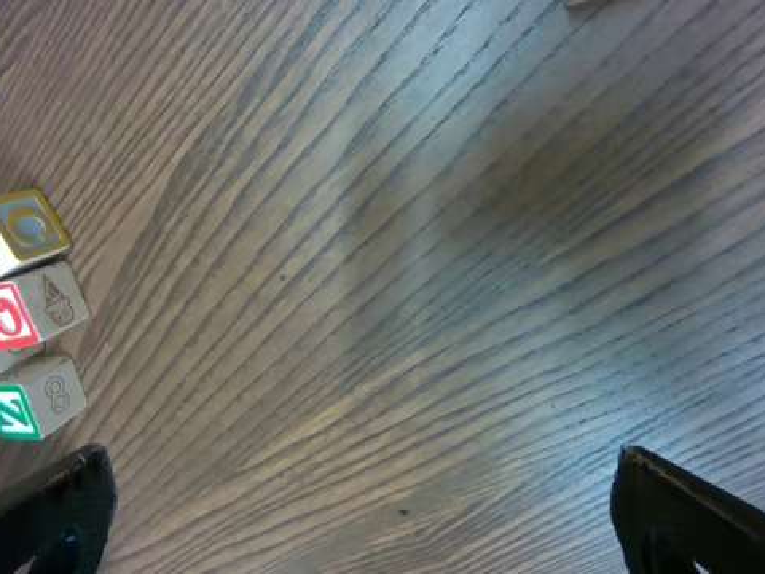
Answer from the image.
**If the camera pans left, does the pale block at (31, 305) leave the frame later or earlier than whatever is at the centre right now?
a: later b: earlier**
a

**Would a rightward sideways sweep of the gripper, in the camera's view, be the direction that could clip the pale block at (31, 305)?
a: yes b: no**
b

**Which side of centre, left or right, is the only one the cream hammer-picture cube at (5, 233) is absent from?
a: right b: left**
a

